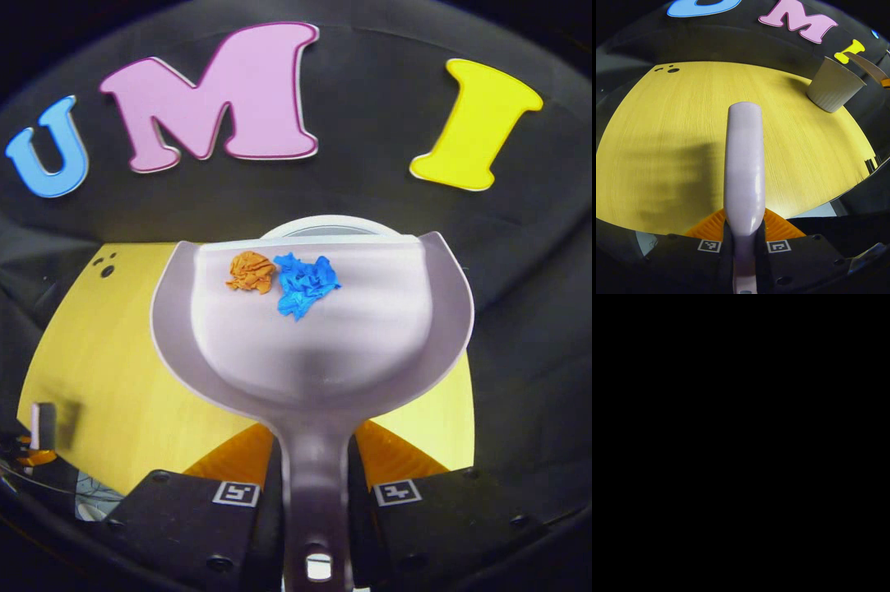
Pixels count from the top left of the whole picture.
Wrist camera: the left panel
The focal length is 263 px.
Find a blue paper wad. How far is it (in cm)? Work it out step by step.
Position in the image: (303, 283)
Endpoints: (282, 287), (340, 283)
Span in pixels = sqrt((340 - 282)^2 + (287 - 283)^2) = 58 px
Actual span: about 3.8 cm
Depth = focal length * actual span / span in pixels = 263 * 3.8 / 58 = 17.2 cm
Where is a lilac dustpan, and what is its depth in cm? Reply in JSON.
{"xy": [312, 353], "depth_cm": 15.5}
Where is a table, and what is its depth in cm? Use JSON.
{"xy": [114, 370], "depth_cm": 41.6}
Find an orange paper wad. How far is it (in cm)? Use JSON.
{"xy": [251, 271], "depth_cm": 18.0}
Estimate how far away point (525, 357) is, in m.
0.557
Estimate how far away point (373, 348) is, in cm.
15.4
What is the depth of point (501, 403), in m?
0.616
